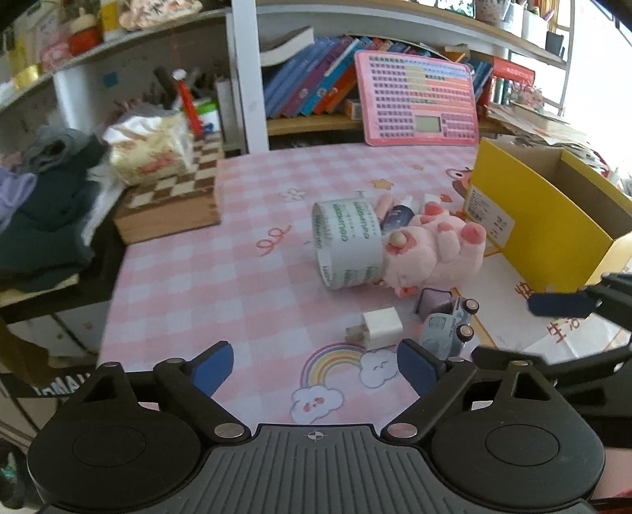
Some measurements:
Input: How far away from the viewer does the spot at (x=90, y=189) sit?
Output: 33.6 centimetres
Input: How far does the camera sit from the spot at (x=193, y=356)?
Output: 23.6 centimetres
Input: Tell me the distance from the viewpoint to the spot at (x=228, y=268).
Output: 31.3 centimetres
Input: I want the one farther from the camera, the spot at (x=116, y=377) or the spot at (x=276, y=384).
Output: the spot at (x=276, y=384)
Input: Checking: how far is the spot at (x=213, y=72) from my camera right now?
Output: 60.1 centimetres
